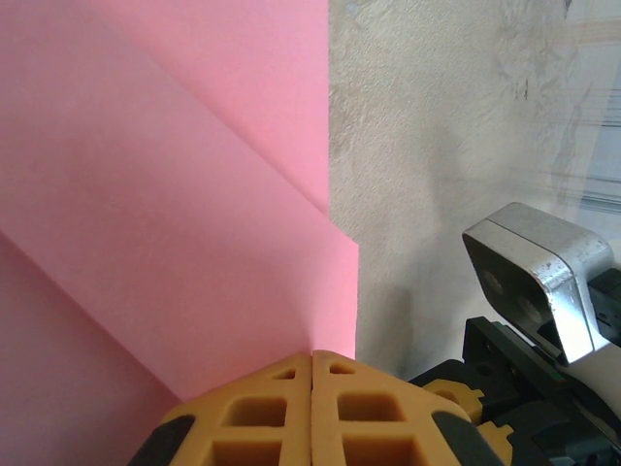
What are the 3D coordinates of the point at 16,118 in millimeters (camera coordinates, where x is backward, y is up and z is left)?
(-45, 13, 35)

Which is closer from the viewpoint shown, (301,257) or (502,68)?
(301,257)

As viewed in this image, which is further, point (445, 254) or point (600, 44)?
point (600, 44)

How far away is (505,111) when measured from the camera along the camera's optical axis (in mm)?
191

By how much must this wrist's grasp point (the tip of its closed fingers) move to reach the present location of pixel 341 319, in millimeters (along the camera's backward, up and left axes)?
(-13, 9, -9)

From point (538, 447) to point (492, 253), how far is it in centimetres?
6.2

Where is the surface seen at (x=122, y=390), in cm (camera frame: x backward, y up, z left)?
(-6.4, -2.7, 3.1)

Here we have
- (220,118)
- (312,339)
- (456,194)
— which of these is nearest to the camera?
(220,118)

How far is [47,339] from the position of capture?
54 millimetres

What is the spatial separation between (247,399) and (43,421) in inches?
1.28

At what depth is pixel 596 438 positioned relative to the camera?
0.120 metres

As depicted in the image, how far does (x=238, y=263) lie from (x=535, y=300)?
9.7cm

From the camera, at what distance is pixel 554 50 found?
0.763 feet

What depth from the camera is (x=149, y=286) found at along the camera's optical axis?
0.060m

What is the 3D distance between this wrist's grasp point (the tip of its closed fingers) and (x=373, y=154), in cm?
6.3

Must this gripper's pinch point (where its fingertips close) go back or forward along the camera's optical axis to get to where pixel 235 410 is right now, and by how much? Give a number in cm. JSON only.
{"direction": "back", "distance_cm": 2.4}

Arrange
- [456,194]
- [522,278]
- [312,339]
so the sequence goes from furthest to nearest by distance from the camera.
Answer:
[456,194] > [522,278] > [312,339]

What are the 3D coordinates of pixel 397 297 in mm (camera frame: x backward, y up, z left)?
(-148, -26, -36)

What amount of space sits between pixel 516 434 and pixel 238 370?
0.103 metres

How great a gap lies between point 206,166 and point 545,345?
0.127 m

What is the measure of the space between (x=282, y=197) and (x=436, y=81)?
86 millimetres

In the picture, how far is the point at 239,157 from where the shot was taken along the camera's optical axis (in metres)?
0.066

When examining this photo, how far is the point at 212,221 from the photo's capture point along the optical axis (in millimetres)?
65

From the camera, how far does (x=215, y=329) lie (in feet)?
0.232

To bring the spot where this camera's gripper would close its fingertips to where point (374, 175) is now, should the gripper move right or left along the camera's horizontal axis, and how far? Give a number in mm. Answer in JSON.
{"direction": "right", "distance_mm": 20}

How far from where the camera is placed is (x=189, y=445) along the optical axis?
2.21 inches
